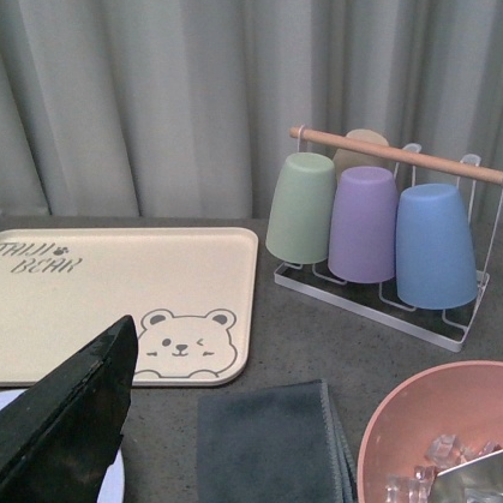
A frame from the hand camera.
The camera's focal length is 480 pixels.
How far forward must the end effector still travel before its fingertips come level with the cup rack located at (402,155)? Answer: The cup rack located at (402,155) is 38.8 cm ahead.
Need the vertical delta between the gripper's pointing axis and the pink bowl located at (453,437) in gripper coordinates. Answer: Approximately 24.7 cm down.
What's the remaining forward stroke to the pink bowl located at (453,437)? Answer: It's 15.1 cm.
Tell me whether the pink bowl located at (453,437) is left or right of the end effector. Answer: I'm going with right.
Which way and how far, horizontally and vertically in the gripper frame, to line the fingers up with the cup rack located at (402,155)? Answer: The alignment correction needed for the cup rack located at (402,155) in the gripper frame is 11.2 cm to the right and 11.9 cm down.
